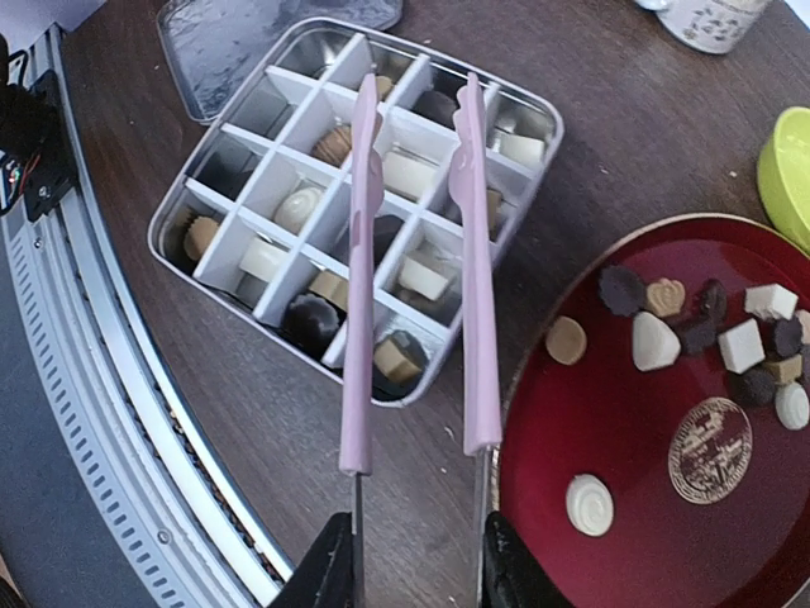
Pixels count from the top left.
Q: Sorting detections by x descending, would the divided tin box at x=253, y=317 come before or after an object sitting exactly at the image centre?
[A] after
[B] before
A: A
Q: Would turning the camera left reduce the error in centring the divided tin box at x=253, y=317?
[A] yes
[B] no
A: A
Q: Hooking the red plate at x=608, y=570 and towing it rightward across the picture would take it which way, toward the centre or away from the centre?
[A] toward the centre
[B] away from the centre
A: B
